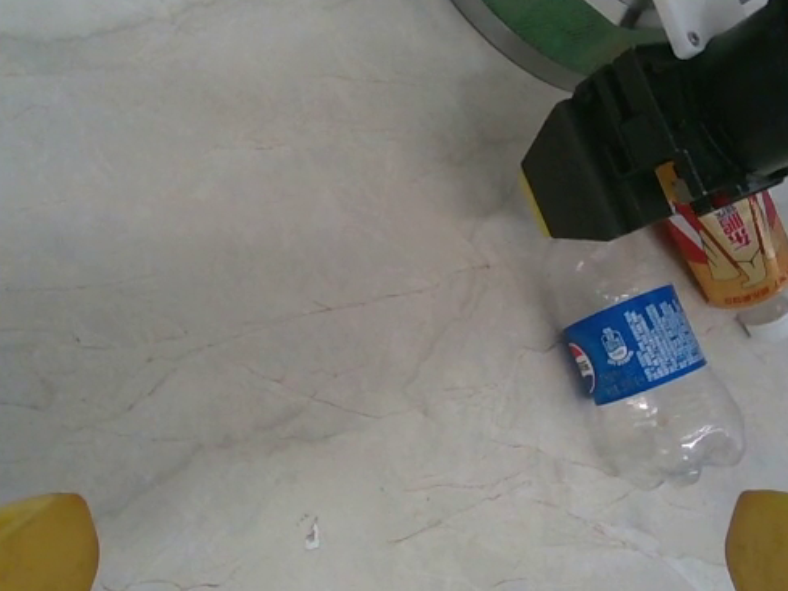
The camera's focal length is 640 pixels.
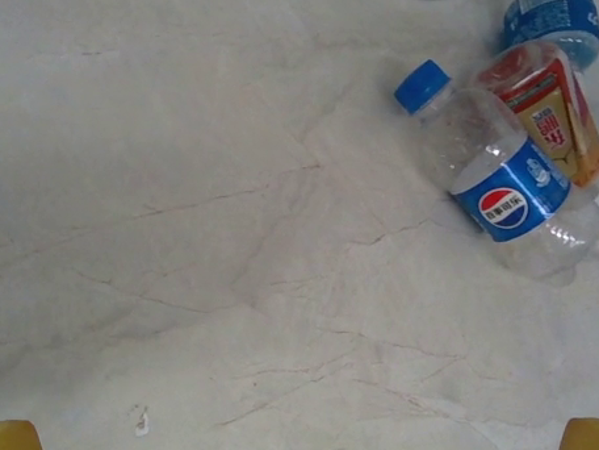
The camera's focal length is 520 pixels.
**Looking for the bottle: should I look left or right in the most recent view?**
right

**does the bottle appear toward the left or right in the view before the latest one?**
right

